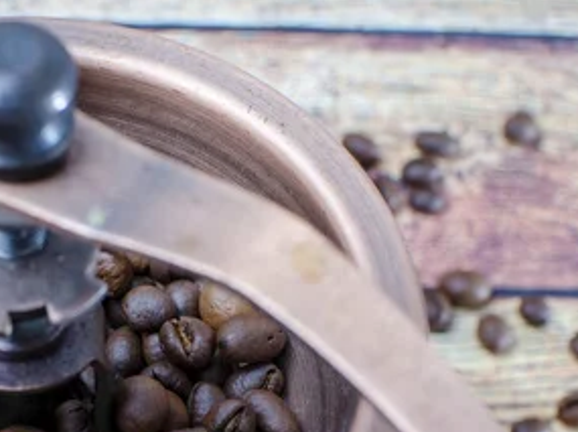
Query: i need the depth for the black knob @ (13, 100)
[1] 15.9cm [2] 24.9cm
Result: 2
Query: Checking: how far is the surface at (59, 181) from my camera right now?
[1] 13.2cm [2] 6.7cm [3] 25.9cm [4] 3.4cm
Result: 3
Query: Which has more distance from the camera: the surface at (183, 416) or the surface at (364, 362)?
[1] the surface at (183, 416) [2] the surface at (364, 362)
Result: 1
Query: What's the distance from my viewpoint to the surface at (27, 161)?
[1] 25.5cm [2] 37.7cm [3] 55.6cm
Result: 1
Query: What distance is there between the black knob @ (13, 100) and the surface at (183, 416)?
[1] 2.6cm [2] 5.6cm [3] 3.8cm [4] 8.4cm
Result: 4
